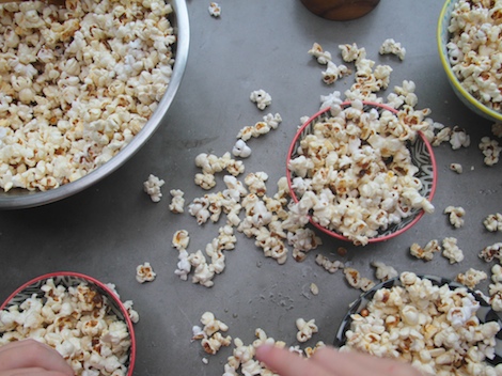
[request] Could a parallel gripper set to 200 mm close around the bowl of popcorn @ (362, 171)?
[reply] yes
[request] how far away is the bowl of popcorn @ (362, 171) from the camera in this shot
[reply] around 614 mm
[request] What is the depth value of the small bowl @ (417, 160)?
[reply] around 620 mm
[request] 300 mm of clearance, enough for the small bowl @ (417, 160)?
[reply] yes
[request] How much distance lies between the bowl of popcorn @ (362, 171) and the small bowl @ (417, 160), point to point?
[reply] around 47 mm
